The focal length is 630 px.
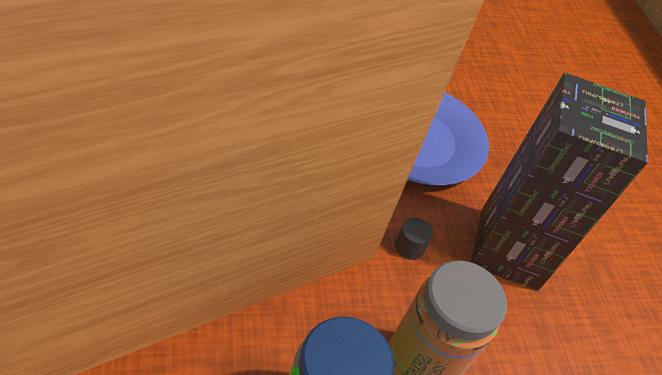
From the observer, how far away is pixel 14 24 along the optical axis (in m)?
0.235

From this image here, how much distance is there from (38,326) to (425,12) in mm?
302

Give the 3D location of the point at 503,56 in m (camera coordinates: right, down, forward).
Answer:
(0.226, -0.171, 0.817)

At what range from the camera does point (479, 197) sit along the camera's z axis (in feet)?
2.129

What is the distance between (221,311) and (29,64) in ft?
0.964

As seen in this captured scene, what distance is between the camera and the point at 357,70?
35.7 centimetres

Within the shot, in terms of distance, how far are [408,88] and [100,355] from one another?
0.293 metres

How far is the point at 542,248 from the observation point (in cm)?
54.2

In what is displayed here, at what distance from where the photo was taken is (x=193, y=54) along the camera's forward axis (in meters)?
0.289

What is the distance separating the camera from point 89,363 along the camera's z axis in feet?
1.505

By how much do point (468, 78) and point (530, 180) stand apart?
30.9cm

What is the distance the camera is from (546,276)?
56.7cm

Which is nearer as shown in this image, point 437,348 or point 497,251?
point 437,348

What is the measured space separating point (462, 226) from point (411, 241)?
0.268 ft

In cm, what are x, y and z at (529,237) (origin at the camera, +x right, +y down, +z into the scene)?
(17.1, 4.3, 53.8)

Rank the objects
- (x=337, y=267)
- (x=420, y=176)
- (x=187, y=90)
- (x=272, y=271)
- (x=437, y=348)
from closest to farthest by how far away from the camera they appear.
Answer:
(x=187, y=90), (x=437, y=348), (x=272, y=271), (x=337, y=267), (x=420, y=176)

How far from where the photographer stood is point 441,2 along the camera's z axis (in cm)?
34.9

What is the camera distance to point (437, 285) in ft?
1.383

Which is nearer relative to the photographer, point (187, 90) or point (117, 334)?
point (187, 90)

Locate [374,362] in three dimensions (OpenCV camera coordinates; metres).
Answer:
(0.027, 0.111, 0.397)

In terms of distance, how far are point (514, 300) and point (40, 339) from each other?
1.294 ft

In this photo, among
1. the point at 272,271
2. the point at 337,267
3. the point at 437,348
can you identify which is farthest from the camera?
the point at 337,267
